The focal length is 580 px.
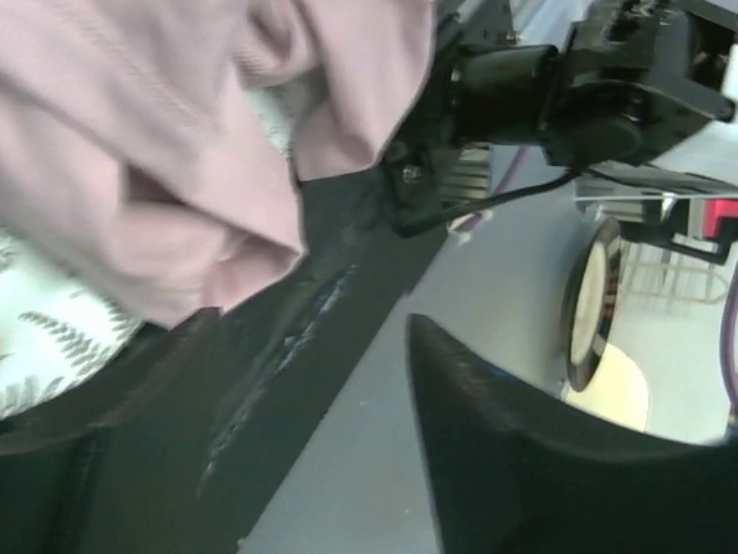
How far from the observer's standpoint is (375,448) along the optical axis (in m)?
0.387

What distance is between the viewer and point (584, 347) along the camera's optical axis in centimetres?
76.7

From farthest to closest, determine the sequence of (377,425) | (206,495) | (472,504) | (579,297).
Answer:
(579,297) → (377,425) → (206,495) → (472,504)

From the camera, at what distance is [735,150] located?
0.309 meters

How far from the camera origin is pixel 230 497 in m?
0.273

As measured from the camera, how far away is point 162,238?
0.599 feet

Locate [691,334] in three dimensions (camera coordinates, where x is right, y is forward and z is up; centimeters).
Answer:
(138.4, 260.4, -24.4)

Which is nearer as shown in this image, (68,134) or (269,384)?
(68,134)

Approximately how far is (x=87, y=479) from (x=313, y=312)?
0.789ft

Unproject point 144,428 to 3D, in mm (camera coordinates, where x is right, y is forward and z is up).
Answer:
(-35, 88, -24)

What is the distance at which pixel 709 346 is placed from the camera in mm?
2559

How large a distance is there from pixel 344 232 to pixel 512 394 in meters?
0.233

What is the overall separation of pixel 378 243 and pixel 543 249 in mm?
324

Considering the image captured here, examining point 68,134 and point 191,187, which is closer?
point 68,134

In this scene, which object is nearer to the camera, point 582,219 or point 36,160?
point 36,160

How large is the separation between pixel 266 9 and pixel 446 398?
0.152 metres

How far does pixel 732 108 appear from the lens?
0.970ft

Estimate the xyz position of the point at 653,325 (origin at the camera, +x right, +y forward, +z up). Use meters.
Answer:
(1.267, 2.693, -0.214)

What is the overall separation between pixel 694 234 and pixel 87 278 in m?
1.496

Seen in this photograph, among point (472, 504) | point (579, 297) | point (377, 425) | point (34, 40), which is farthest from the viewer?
point (579, 297)

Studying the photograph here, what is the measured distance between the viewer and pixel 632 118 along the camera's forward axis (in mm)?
299

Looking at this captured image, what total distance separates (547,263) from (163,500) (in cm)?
59.2

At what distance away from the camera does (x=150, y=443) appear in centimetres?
9.0
